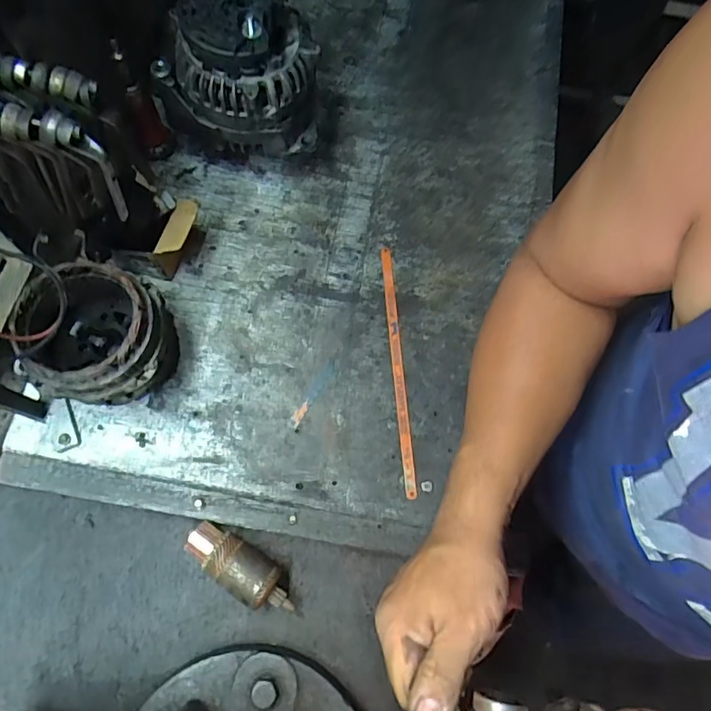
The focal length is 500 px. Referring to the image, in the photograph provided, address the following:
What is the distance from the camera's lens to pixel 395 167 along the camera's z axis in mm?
678

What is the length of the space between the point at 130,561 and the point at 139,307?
0.920 feet

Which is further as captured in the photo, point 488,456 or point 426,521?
point 426,521

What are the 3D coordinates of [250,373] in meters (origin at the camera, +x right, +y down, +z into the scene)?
(-0.122, 0.020, 0.581)

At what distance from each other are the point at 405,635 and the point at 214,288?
44.6 centimetres

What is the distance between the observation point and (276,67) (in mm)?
523

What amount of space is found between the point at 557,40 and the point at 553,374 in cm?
62.3

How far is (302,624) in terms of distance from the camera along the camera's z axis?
52.9 cm

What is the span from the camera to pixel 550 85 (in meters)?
0.742

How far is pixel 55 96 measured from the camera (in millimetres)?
380

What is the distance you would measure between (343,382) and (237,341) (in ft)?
0.446

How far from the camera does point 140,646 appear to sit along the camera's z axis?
0.515m

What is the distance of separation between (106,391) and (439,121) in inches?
22.48

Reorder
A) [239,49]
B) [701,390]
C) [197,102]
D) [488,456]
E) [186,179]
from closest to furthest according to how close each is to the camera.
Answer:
[701,390] < [488,456] < [239,49] < [197,102] < [186,179]

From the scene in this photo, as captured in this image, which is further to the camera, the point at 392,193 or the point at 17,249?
the point at 392,193

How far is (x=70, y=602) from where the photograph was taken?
52.7 cm

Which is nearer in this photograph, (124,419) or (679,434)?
(679,434)

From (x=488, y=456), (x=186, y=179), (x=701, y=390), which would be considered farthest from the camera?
(x=186, y=179)

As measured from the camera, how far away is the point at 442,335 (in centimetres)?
61.3

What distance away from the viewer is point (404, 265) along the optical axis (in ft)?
2.092

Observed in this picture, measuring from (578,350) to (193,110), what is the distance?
18.63 inches

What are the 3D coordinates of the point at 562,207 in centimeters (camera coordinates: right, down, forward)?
(15.0, -10.7, 36.2)

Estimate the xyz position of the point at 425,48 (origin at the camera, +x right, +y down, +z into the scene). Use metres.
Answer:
(0.103, -0.455, 0.741)
